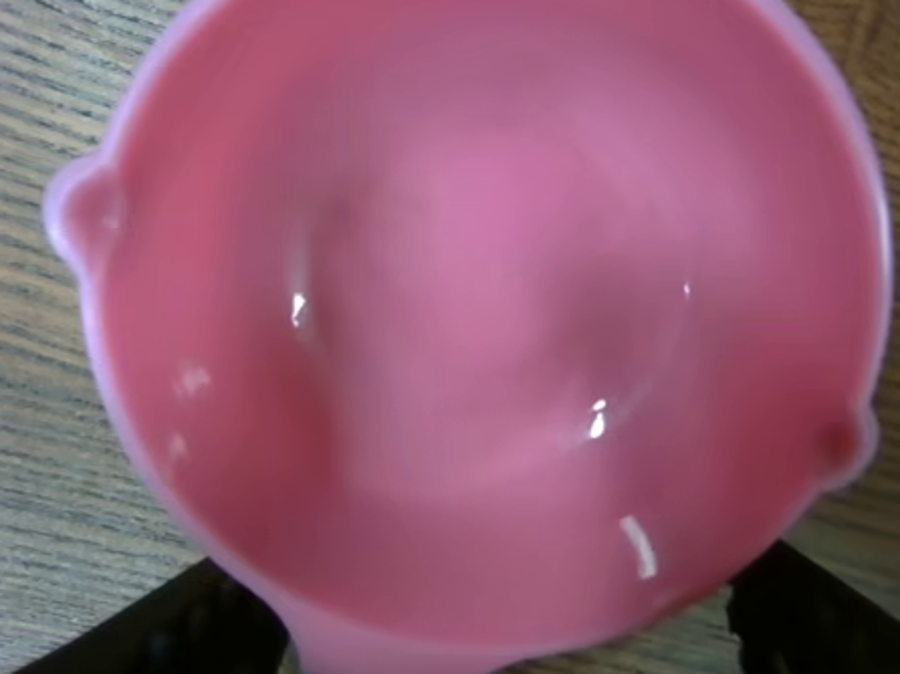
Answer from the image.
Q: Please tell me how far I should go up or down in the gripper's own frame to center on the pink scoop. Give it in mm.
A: 46mm up
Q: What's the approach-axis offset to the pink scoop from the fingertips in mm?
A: 20mm
